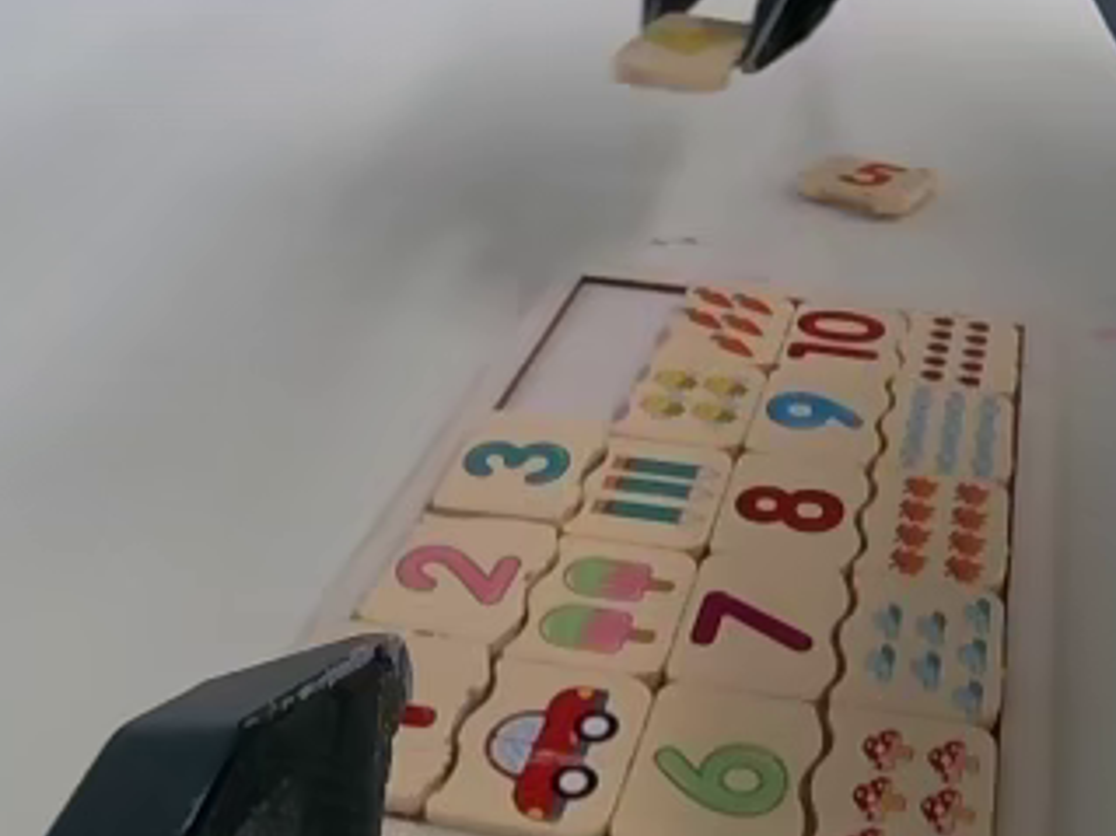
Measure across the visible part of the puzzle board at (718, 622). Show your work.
Physical size ≈ 13.0 cm
Edges: (330, 590), (1052, 650)
Size in pixels = √((1052 - 330)² + (650 - 590)²) = 724 px
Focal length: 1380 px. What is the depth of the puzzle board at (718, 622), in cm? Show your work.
Depth = focal length × physical size / size in pixels = 1380 × 13.0 / 724 = 24.8 cm
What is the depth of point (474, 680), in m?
0.227
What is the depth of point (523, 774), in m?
0.212
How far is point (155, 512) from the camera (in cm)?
26.7
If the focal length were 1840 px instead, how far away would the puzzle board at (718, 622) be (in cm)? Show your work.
Depth = focal length × physical size / size in pixels = 1840 × 13.0 / 724 = 33.0 cm
